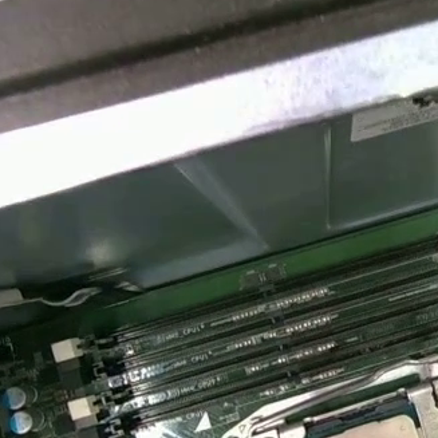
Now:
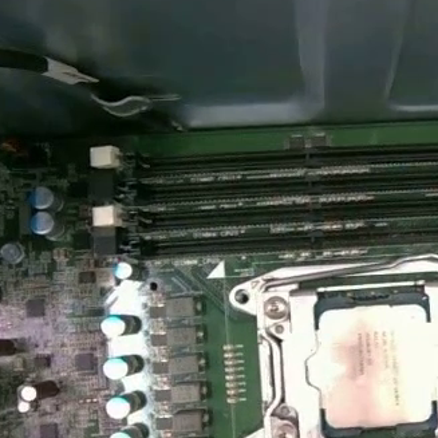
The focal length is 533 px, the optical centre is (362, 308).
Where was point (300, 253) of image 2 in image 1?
[280, 387]
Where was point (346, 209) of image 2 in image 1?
[314, 335]
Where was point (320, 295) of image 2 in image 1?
[308, 425]
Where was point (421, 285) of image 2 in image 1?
[403, 392]
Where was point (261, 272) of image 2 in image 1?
[246, 414]
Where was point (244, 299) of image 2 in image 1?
out of view
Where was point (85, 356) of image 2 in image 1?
out of view
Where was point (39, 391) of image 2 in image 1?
out of view
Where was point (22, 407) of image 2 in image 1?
out of view
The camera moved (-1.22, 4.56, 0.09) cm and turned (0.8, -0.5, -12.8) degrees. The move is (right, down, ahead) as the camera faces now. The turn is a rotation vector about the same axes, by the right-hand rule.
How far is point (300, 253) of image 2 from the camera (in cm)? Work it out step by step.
In image 1: (280, 387)
Lens distortion: small
Corrected for the turn = (280, 387) rotated by (-0.8, 0.5, 12.8) degrees = (268, 375)
Parallax in y = 375 − 253 = 122 px
Pixels from centre = 375 − 308 = 67 px
Depth = (focal length × move down − pixels from centre × move ahead) / parallax = (533 × 4.56 − 67 × 0.09) / 122 = (2430.48 − 6.03) / 122 = 2424.45 / 122 = 19.9 cm
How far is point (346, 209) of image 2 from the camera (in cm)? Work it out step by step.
In image 1: (314, 335)
Lens distortion: small
Corrected for the turn = (314, 335) rotated by (-0.8, 0.5, 12.8) degrees = (313, 332)
Parallax in y = 332 − 209 = 123 px
Pixels from centre = 332 − 308 = 24 px
Depth = (focal length × move down − pixels from centre × move ahead) / parallax = (533 × 4.56 − 24 × 0.09) / 123 = (2430.48 − 2.16) / 123 = 2428.32 / 123 = 19.7 cm
